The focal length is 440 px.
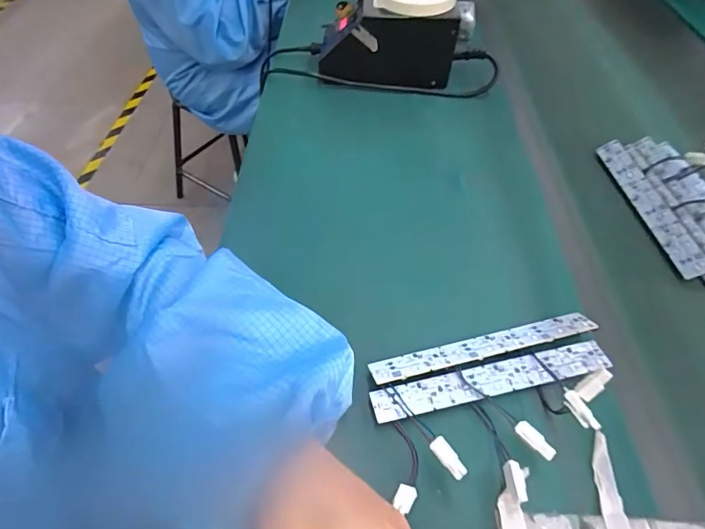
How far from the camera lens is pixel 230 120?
40.97 inches

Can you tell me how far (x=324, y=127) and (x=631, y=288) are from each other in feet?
1.52

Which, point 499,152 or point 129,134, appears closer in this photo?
point 499,152

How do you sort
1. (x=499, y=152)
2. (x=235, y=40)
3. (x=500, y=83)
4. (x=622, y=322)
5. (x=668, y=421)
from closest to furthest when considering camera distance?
1. (x=668, y=421)
2. (x=622, y=322)
3. (x=500, y=83)
4. (x=499, y=152)
5. (x=235, y=40)

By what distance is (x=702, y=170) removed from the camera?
504mm

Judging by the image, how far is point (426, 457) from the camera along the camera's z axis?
1.086ft

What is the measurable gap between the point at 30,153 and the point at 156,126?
69.55 inches

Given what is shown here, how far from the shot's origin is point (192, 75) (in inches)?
38.31

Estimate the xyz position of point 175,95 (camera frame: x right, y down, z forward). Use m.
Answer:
(-0.463, -0.441, 1.082)

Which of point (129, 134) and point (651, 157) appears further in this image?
point (129, 134)

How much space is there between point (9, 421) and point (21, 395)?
0.060 ft

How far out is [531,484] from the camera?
324 mm

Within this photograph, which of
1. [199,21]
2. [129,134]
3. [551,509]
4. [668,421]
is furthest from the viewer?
[129,134]

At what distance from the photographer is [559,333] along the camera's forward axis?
376 millimetres

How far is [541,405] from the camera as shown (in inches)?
14.07

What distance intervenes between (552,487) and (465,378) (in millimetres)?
87

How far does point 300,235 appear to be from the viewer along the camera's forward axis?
838 millimetres

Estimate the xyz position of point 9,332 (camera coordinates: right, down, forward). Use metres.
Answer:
(-0.234, 0.046, 0.292)

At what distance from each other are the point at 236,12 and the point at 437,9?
522 mm

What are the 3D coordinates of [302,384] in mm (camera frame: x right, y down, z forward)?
(-31, 72, 274)

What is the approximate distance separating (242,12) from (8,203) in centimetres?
75.4

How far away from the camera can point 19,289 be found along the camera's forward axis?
28.8cm
